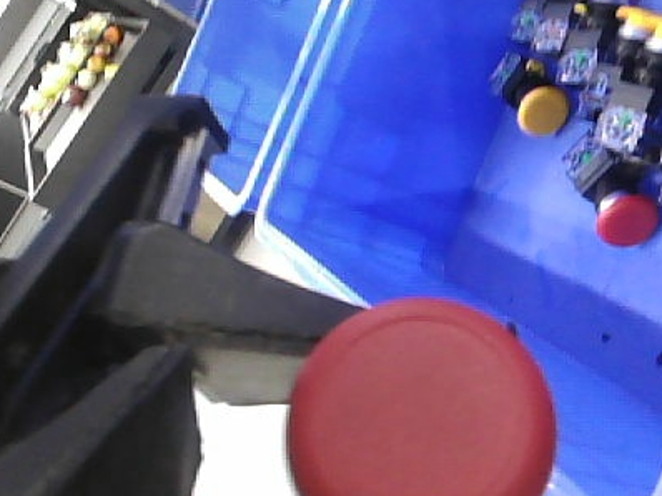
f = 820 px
Give the straight-line distance between the dark red button seen at (627, 220) and the tool tip. Report lengths in centimeters.
38.7 cm

